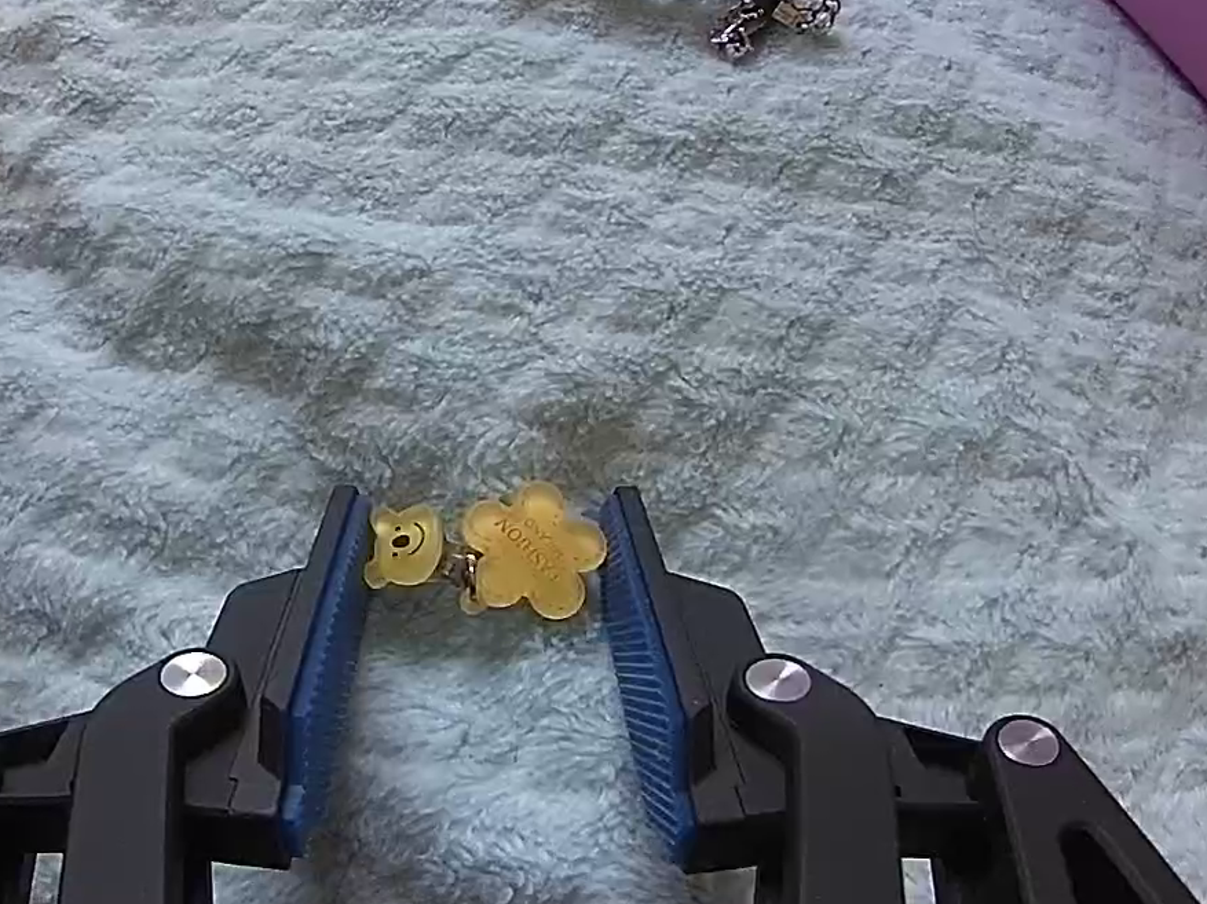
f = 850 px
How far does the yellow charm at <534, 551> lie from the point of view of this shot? 11.2 cm
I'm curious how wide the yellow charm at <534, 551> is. 1.8 cm
